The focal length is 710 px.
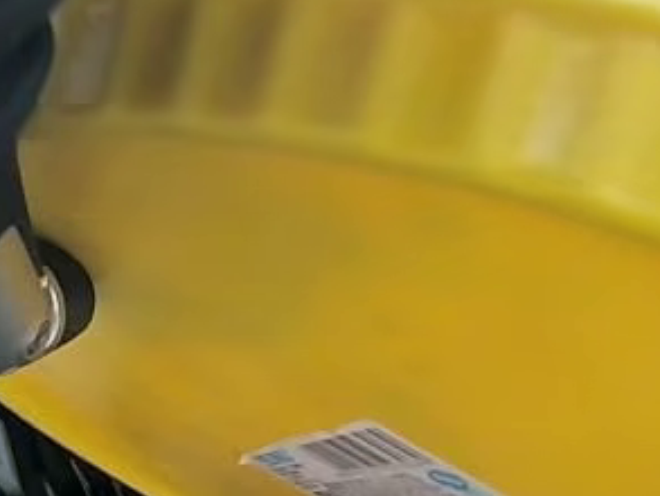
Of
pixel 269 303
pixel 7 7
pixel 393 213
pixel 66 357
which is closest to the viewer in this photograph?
pixel 7 7

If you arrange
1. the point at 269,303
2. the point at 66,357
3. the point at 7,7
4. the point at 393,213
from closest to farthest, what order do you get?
the point at 7,7
the point at 393,213
the point at 269,303
the point at 66,357

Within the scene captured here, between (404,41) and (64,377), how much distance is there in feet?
0.454

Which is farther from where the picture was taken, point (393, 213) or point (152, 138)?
point (393, 213)

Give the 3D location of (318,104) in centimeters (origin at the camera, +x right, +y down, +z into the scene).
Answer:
(-0.1, -1.3, 6.6)

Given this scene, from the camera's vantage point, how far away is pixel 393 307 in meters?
0.121

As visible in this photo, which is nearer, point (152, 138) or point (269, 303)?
point (152, 138)

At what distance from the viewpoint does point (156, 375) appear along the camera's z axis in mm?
160

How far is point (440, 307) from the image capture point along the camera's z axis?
4.63 inches

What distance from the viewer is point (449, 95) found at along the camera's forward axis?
0.064 m

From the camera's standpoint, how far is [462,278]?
0.109 meters

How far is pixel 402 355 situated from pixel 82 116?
0.259ft

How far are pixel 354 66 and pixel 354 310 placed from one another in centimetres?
6.4

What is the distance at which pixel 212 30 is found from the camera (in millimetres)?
69

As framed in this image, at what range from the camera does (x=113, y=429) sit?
194 mm

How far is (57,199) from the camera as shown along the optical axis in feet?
0.341

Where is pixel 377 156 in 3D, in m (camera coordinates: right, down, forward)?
(0.004, -0.008, 0.065)

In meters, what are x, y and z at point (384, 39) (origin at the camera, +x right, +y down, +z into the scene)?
(0.005, -0.019, 0.065)

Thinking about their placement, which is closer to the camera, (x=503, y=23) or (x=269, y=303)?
(x=503, y=23)

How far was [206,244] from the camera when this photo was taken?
4.42 inches

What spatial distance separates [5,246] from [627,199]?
69 millimetres
